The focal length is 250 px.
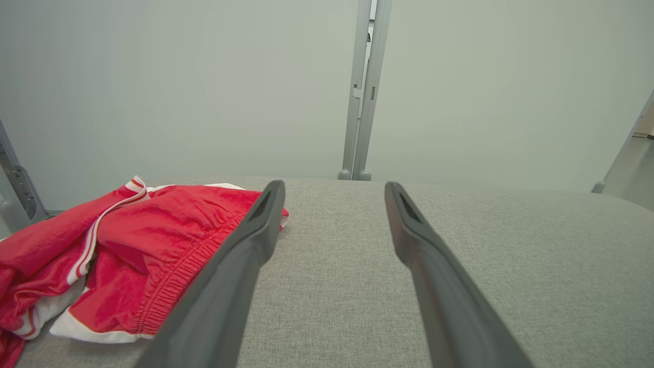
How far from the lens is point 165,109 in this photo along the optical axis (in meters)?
0.685

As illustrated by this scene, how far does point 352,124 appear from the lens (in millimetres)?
745

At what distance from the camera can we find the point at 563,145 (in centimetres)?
81.2

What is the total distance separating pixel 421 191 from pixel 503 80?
522 mm

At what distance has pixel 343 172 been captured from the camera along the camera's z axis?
0.805m

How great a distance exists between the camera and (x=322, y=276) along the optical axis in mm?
258

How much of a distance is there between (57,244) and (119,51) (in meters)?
0.632

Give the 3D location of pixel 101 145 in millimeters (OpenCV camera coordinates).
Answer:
(-663, -88, 715)

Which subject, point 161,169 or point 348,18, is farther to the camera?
point 161,169

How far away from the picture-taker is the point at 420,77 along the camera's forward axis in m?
0.692

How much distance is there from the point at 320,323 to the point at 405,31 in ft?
2.272

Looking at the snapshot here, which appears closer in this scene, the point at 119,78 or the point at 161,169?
the point at 119,78

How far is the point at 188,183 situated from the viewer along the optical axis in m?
0.421

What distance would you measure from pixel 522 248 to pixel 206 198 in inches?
15.54

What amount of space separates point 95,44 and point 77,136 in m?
0.276

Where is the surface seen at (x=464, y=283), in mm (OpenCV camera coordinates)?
(35, 28, 62)

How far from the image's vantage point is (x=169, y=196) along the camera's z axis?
0.233m

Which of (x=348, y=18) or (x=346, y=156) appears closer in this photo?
(x=348, y=18)

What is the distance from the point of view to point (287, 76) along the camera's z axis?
26.51 inches

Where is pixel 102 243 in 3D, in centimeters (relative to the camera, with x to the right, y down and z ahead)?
(-19.4, 5.9, 21.0)

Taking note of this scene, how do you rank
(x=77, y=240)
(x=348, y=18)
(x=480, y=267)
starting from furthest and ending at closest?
1. (x=348, y=18)
2. (x=480, y=267)
3. (x=77, y=240)

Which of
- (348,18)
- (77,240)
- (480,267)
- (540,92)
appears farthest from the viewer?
(540,92)

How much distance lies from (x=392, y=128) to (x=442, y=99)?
16.1cm
